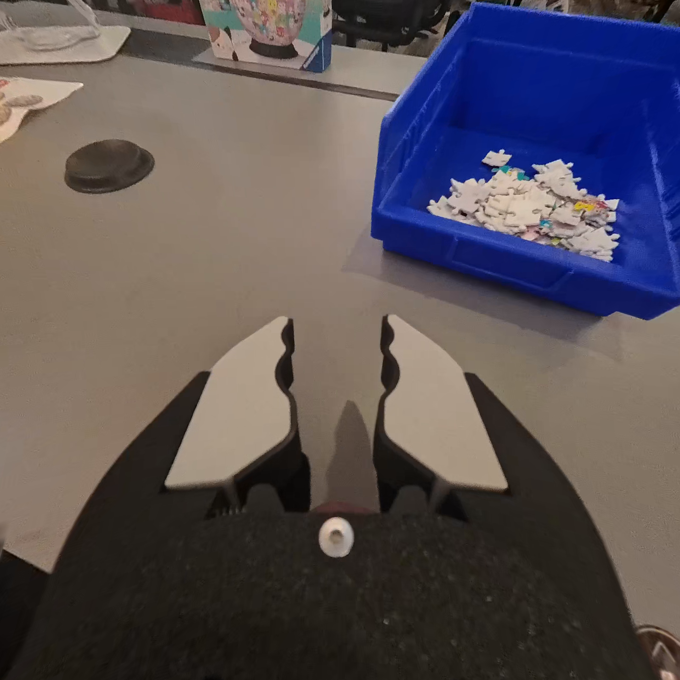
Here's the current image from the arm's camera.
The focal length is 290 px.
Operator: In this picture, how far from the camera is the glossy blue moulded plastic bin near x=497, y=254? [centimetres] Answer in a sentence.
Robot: Looking through the camera, the glossy blue moulded plastic bin near x=497, y=254 is about 19.9 cm away.
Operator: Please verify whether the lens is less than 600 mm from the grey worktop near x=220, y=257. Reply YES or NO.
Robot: YES
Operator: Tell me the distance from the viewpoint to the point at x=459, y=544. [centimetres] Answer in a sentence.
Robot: The point at x=459, y=544 sits 4.8 cm from the camera.
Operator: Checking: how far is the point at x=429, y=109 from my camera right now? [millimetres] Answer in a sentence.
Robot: The depth of the point at x=429, y=109 is 255 mm.
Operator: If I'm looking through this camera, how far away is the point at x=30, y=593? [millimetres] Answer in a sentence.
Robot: Along the camera's viewing axis, the point at x=30, y=593 is 140 mm out.
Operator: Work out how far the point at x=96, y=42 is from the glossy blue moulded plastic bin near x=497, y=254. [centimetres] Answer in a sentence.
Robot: The vector from the point at x=96, y=42 to the glossy blue moulded plastic bin near x=497, y=254 has a length of 77.0 cm.
